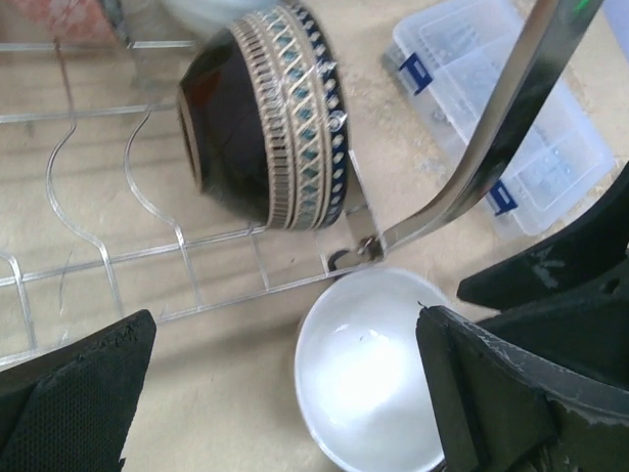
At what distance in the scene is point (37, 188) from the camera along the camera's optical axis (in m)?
0.259

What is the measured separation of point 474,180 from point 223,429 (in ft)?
0.656

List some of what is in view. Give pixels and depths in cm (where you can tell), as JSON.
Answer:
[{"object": "clear plastic box", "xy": [552, 169]}, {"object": "dark patterned bowl", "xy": [270, 116], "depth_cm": 17.6}]

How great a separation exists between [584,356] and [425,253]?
16.9cm

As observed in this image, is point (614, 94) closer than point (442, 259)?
No

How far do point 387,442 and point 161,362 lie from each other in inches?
5.96

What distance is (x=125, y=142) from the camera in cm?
28.4

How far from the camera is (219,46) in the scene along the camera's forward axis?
19.1 centimetres

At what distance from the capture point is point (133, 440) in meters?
0.242

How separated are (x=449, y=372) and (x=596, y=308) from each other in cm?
8.9

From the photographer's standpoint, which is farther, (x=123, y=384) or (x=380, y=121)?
(x=380, y=121)

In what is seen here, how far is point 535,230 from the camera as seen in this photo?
0.342 meters

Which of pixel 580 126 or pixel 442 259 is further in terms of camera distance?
pixel 580 126

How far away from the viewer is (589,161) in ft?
1.244

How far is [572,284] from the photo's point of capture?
0.244m

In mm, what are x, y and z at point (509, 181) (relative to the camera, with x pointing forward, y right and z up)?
(339, 151, 42)

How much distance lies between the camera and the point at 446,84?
34.2 cm

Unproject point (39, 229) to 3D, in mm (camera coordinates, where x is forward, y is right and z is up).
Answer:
(253, -159, 4)
